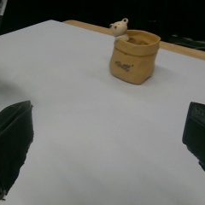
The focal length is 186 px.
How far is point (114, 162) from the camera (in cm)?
22.2
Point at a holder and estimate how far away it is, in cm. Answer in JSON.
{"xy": [132, 55], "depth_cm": 30.9}
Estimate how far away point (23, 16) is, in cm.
118.9
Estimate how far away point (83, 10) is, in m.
1.479
